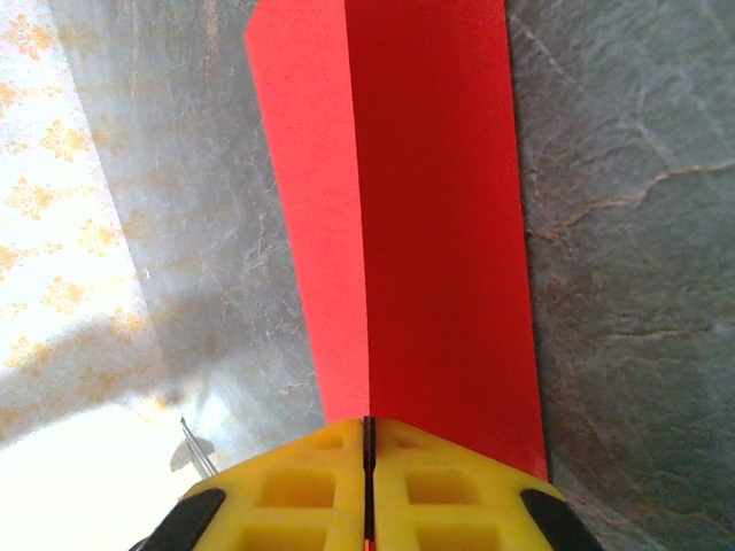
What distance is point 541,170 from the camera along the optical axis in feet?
0.237

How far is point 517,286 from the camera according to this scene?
7.0 centimetres

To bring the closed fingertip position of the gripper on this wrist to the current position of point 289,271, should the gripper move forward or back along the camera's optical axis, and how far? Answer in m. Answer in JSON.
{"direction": "forward", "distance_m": 0.076}

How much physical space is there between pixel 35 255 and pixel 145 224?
1.006 ft

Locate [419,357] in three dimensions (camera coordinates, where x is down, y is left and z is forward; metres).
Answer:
(0.014, -0.008, 0.073)

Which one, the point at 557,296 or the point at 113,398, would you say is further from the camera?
the point at 113,398

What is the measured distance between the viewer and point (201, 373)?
1.356 feet

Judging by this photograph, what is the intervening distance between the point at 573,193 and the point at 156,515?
86.6 centimetres

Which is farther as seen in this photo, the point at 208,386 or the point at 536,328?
the point at 208,386

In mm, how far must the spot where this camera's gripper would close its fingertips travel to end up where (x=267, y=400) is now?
172

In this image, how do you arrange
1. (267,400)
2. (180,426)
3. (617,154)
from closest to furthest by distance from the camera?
(617,154) → (267,400) → (180,426)

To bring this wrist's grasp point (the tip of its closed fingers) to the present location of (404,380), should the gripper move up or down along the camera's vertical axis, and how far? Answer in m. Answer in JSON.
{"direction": "up", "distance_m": 0.017}

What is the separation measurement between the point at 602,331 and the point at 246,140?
0.141 metres

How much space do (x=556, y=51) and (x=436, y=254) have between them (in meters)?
0.034

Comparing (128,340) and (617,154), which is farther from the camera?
(128,340)

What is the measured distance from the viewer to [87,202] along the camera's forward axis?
645mm

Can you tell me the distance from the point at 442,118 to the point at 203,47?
15.1cm

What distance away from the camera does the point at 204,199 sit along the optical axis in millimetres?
237

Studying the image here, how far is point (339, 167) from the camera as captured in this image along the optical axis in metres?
0.111

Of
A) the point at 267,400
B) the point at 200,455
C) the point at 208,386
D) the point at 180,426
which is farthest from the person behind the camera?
the point at 180,426

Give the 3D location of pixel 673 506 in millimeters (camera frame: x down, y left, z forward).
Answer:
(37, -48, 70)

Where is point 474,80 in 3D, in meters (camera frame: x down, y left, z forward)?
(-0.027, -0.015, 0.063)

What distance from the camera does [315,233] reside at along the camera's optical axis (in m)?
0.134

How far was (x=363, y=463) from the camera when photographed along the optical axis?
0.073 m

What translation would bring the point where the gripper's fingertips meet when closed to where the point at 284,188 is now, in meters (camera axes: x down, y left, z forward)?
(-0.063, 0.029, 0.055)

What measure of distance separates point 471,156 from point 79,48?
1.775 feet

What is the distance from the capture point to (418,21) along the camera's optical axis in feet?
0.201
